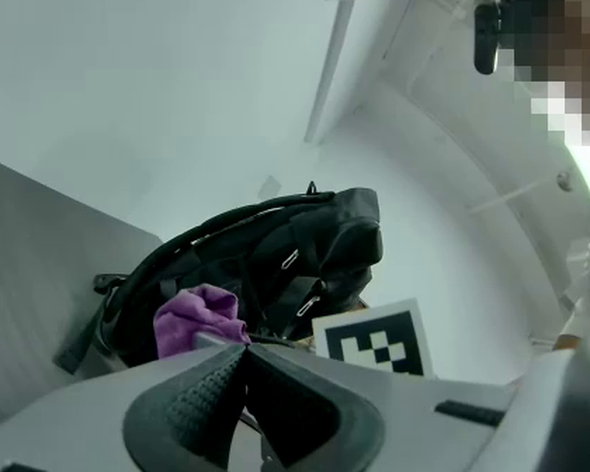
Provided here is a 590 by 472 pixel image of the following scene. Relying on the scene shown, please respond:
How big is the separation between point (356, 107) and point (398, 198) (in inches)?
42.50

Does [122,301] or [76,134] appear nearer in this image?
[122,301]

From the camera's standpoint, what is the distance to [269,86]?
0.849 meters

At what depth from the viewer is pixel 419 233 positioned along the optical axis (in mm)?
2085

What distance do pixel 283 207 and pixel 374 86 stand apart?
2.401 metres

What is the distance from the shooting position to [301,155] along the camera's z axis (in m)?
1.982

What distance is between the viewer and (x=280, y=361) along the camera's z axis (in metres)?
0.083

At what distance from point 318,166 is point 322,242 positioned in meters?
1.875

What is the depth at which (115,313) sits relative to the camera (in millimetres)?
209

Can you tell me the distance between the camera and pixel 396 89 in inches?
74.22

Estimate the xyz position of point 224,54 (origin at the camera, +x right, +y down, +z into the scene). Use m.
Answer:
(-0.189, -0.575, 0.523)

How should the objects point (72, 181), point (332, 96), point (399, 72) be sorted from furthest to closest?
point (399, 72), point (332, 96), point (72, 181)

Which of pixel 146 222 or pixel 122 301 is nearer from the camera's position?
pixel 122 301

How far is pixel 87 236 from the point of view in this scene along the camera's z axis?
1.108 ft

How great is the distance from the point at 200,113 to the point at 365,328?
79.1 centimetres

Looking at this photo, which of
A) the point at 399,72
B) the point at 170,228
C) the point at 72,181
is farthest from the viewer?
the point at 399,72

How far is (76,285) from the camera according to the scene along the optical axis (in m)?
0.212

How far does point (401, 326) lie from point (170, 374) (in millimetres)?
117

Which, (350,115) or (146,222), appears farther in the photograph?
(350,115)

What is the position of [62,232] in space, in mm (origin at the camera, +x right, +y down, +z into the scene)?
(-445, -11, 261)

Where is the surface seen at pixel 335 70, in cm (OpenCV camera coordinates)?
(28.6, -99.2, 113.6)

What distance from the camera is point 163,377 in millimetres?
59

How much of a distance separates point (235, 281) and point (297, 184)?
1.747 metres
